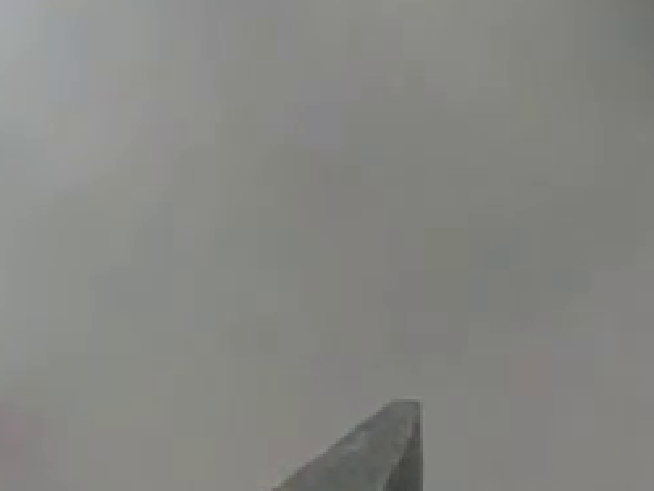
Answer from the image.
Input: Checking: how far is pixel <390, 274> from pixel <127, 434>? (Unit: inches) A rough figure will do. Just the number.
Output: 5
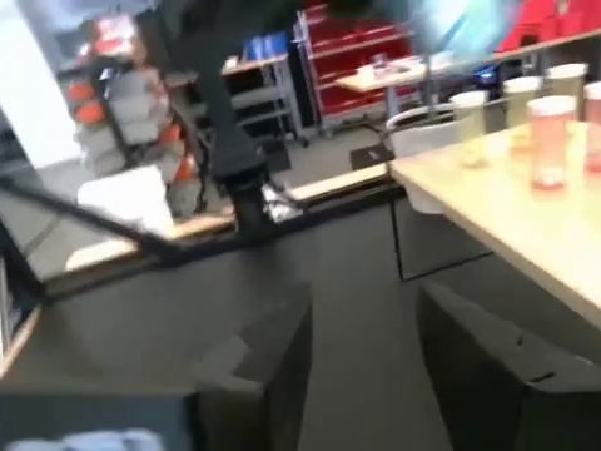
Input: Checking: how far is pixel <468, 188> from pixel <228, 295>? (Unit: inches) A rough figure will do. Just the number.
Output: 14
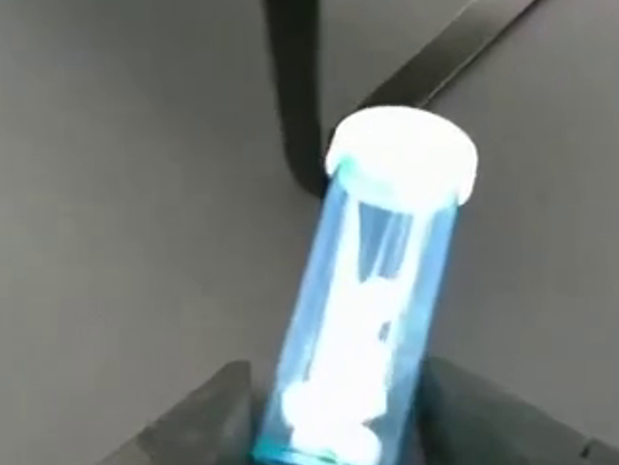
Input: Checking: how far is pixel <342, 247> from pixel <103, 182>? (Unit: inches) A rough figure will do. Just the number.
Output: 3
